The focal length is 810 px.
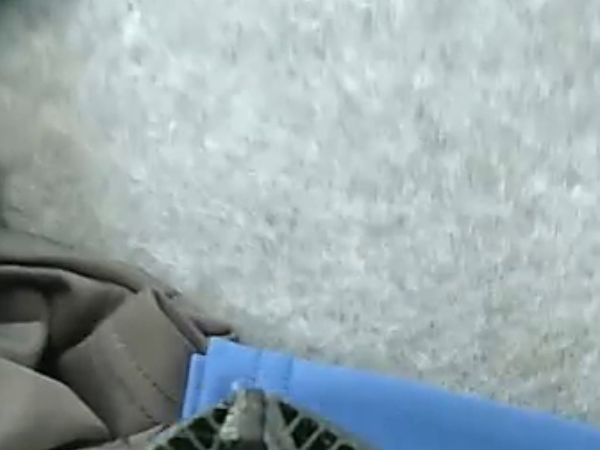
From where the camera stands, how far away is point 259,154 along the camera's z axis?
20.4cm

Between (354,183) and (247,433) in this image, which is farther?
(354,183)

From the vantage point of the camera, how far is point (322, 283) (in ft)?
0.650

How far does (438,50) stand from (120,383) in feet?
0.366

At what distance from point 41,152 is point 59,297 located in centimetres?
3.9

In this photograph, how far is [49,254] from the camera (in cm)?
19.3

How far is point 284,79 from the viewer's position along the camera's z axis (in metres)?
0.206

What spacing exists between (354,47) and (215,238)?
5.9 cm

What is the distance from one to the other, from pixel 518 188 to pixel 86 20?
116 millimetres

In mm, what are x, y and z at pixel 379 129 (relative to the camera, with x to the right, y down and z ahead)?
(20, -24, 204)

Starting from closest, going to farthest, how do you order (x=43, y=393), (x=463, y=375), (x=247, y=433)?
(x=247, y=433) → (x=43, y=393) → (x=463, y=375)

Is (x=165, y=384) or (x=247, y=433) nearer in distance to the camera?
(x=247, y=433)

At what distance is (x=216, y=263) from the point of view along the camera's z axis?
0.655 feet

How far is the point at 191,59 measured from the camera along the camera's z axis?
0.208 meters

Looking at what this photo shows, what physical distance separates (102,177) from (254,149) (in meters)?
0.038

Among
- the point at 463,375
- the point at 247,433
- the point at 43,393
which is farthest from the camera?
the point at 463,375

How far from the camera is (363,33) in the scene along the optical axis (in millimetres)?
208

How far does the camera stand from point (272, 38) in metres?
0.208

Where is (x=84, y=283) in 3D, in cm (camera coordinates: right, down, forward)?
(-5.0, 1.4, 19.0)

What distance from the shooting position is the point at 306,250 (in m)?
0.200

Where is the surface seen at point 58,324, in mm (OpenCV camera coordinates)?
(-57, 23, 191)
